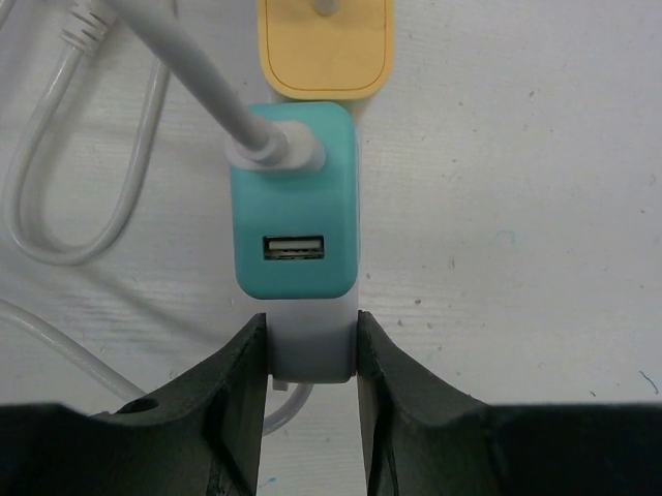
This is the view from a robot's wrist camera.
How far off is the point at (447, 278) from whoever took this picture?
about 9.0 inches

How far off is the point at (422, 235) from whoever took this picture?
about 8.7 inches

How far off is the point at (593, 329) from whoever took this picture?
about 9.9 inches

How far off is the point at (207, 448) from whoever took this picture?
about 2.8 inches

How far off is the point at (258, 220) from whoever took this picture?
about 4.1 inches

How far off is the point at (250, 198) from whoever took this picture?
about 4.1 inches

